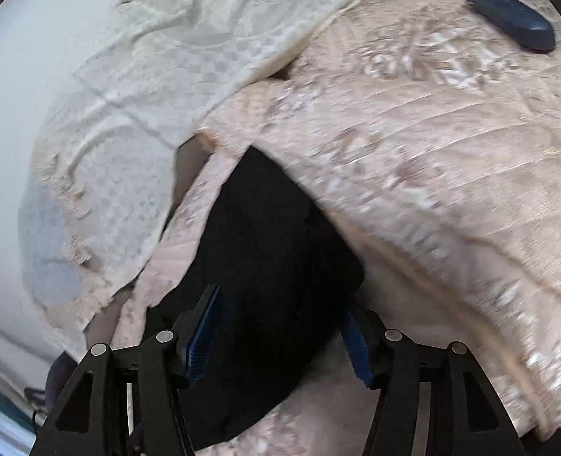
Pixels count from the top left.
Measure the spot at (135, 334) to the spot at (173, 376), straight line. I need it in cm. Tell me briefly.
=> A string stretched from the spot at (135, 334) to the spot at (173, 376) would measure 51.7 cm.
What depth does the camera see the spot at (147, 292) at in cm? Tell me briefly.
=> Relative to the camera, the spot at (147, 292) sits at a depth of 44.9 cm.
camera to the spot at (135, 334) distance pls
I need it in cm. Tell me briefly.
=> From the viewpoint of this photo, the spot at (135, 334) is 43.4 cm away.
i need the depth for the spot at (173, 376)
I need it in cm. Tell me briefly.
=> Measured from the camera, the spot at (173, 376) is 6.0 cm away.
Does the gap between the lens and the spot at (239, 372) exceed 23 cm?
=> no
